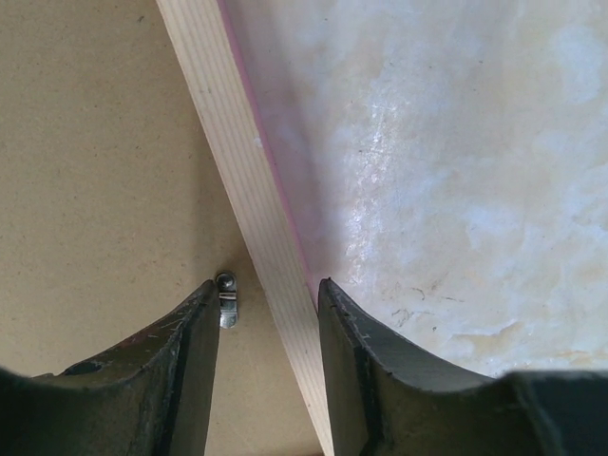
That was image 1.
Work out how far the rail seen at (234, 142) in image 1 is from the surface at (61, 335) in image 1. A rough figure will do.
0.11 m
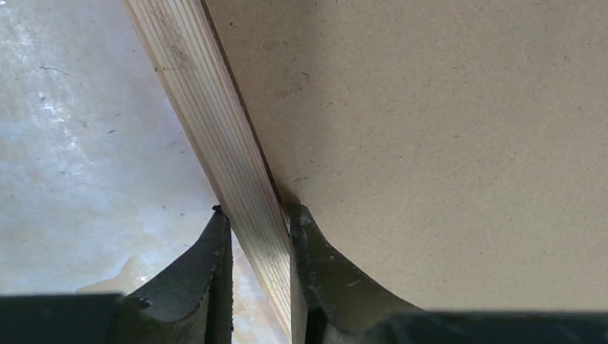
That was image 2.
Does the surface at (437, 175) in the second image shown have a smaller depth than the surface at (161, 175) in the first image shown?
nope
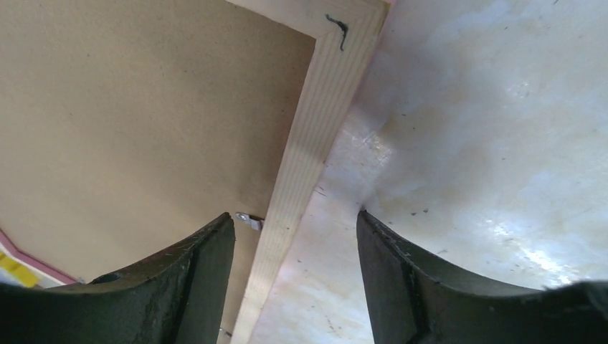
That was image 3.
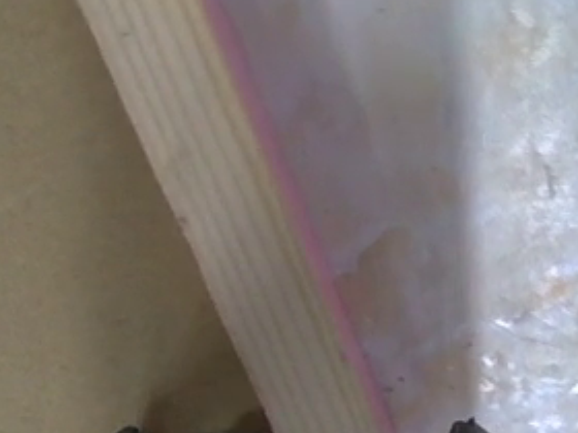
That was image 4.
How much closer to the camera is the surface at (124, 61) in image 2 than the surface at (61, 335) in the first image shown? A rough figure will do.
0.05 m
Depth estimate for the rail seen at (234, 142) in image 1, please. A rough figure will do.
0.13 m
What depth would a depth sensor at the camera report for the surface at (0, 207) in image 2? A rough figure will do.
0.14 m
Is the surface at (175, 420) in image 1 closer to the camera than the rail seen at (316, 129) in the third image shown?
yep
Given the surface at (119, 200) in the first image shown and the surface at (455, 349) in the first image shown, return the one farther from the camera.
the surface at (455, 349) in the first image shown
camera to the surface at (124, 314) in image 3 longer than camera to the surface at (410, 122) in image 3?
nope
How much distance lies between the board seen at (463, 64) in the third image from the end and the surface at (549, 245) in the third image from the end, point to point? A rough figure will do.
0.10 m
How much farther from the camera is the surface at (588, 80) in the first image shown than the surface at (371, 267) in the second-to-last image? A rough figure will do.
0.02 m
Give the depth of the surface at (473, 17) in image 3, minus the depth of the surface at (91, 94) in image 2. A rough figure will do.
-0.04 m
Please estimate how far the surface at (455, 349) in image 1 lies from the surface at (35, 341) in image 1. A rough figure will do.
0.18 m
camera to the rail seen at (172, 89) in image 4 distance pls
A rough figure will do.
0.14 m
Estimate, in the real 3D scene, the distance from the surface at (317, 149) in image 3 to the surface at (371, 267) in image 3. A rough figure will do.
0.05 m
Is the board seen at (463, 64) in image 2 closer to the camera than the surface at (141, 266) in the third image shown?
nope
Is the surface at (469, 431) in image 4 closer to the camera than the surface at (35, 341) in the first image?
yep
